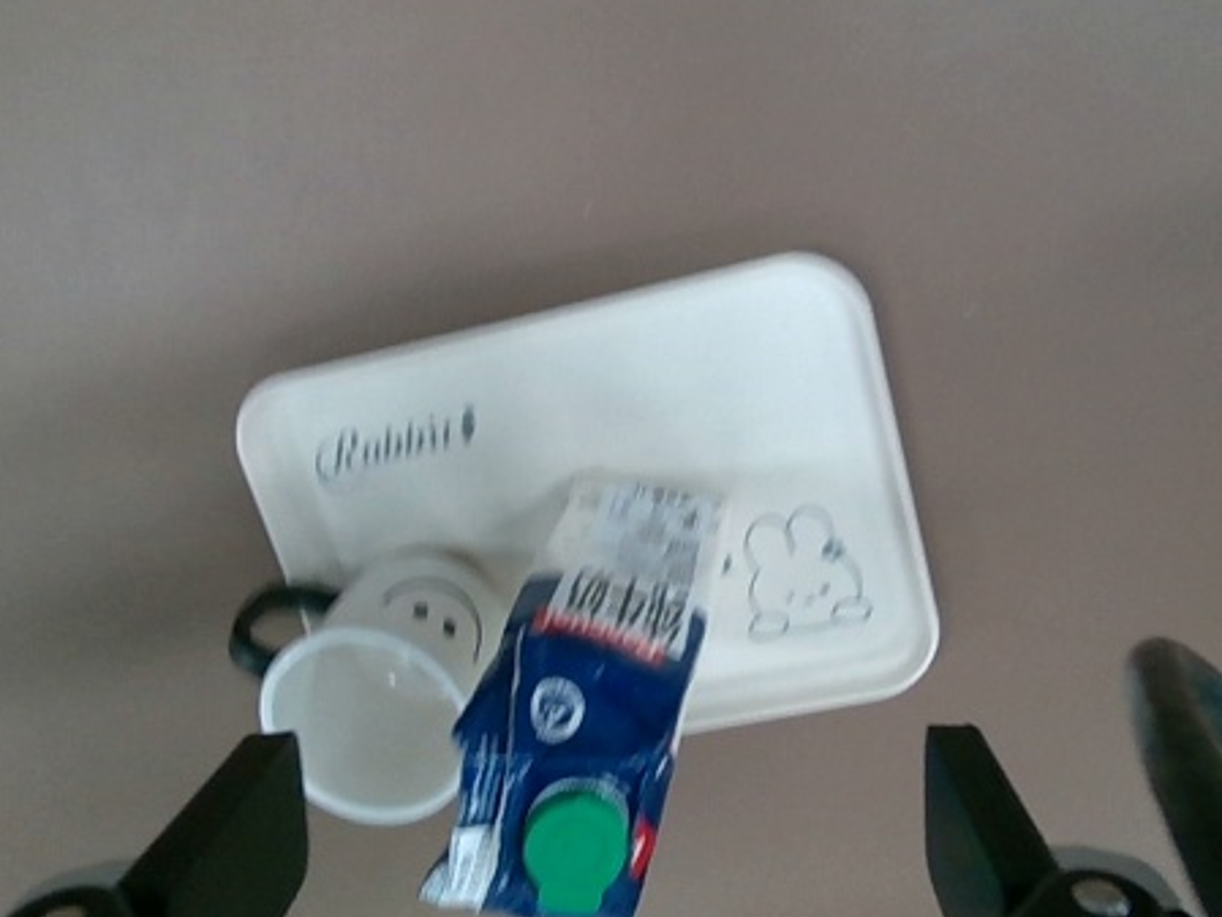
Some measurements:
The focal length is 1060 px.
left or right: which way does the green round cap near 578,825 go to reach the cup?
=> left
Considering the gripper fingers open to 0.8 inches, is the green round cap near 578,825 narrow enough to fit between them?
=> no
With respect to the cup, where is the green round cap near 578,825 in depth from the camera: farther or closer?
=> closer
